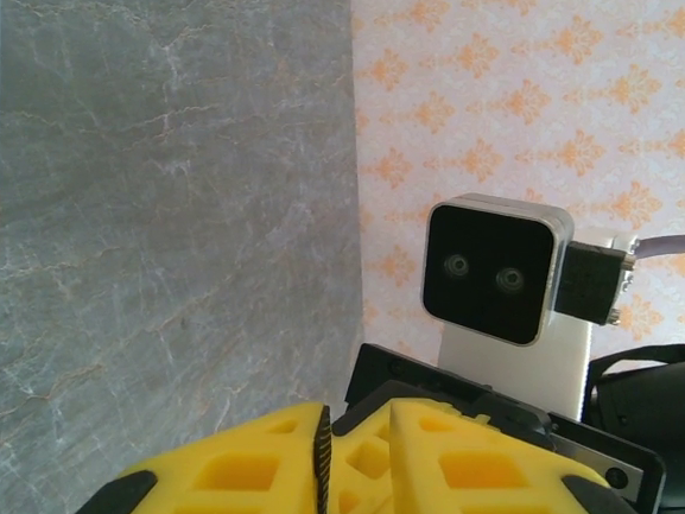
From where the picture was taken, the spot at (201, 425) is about 32.4 cm away.
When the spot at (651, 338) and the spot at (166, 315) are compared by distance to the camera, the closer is the spot at (166, 315).
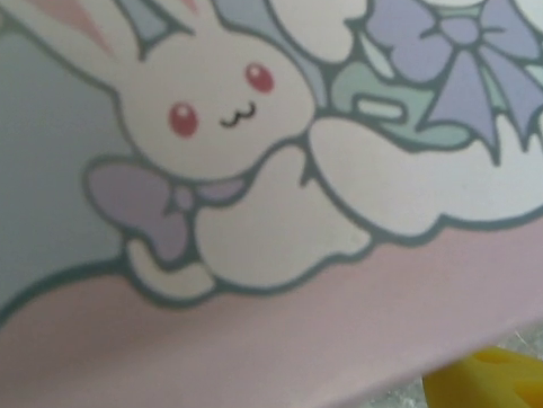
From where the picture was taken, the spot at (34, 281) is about 4.3 cm away.
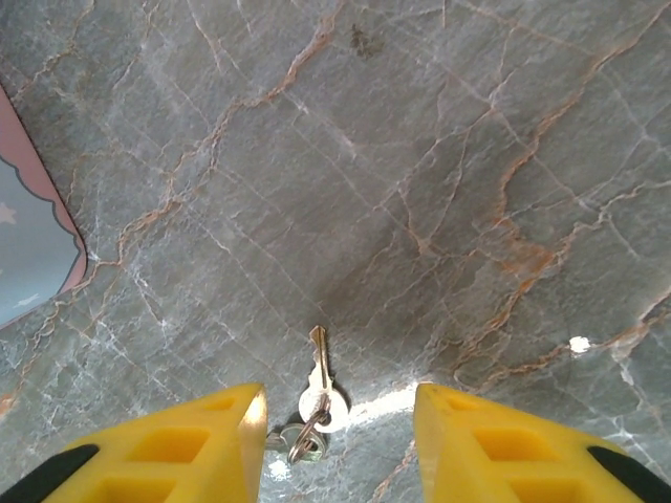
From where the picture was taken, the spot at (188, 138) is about 11.1 cm away.
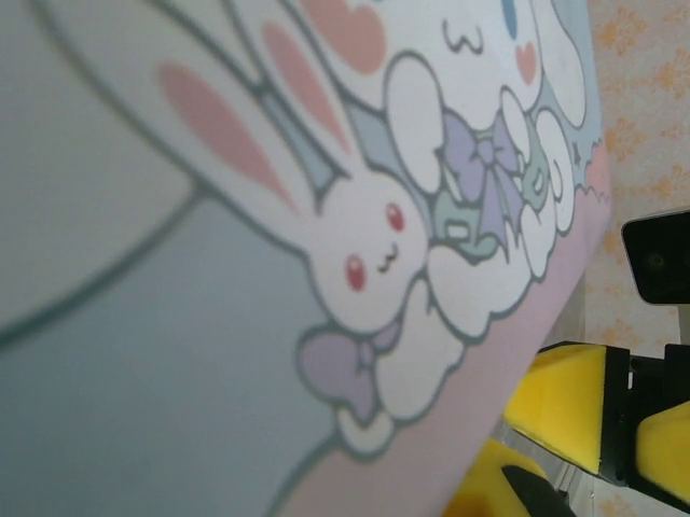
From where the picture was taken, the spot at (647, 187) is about 57.0 cm away.
